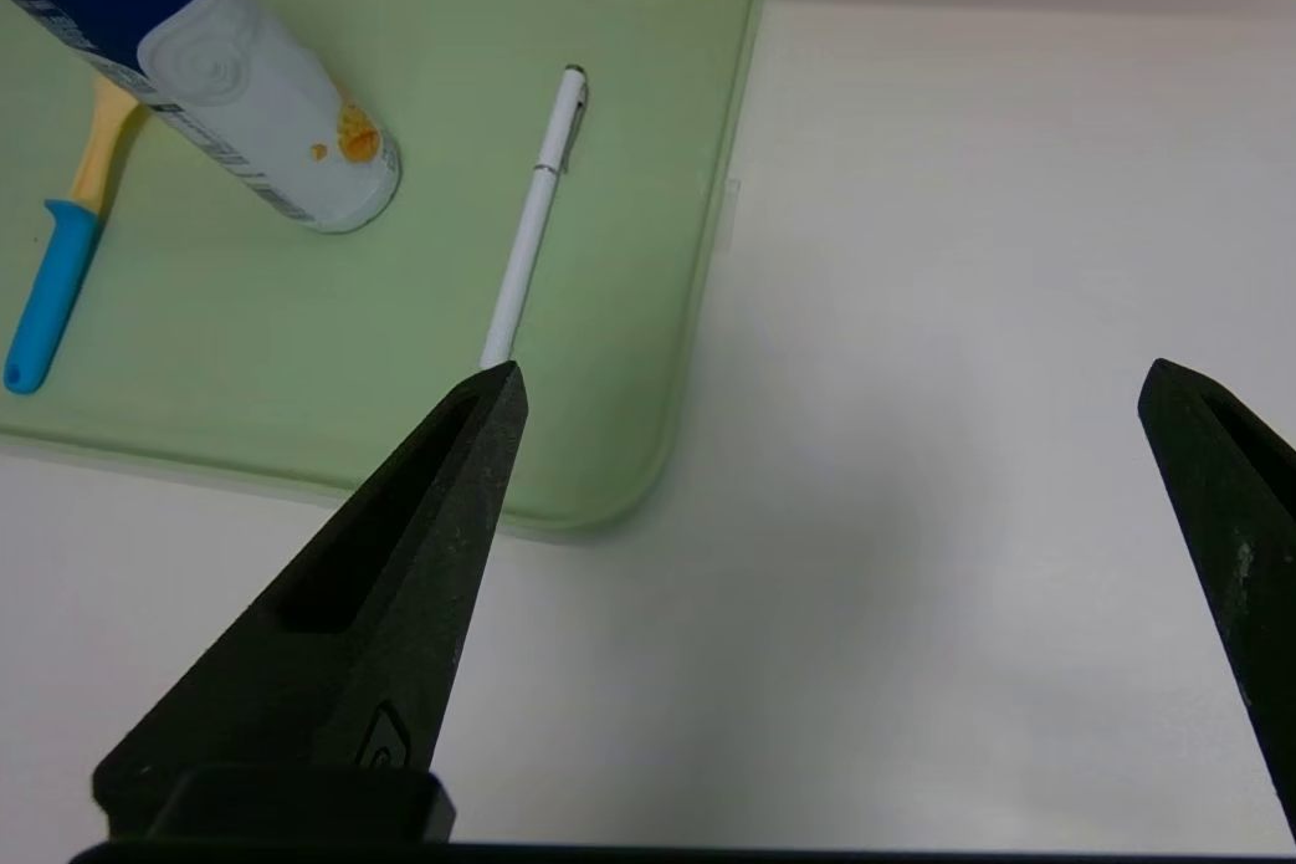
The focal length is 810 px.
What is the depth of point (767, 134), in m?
0.307
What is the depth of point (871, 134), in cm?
30.1
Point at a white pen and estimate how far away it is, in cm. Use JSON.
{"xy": [574, 85], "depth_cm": 31.4}
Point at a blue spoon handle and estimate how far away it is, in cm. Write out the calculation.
Pixel: (66, 256)
Edge pixels: (27, 393), (74, 202)
Apparent size = √((74 − 27)² + (393 − 202)²) = 197 px
Actual size ≈ 7.8 cm
Depth = focal length × actual size / apparent size = 810 × 7.8 / 197 = 32.1 cm
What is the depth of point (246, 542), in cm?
28.7
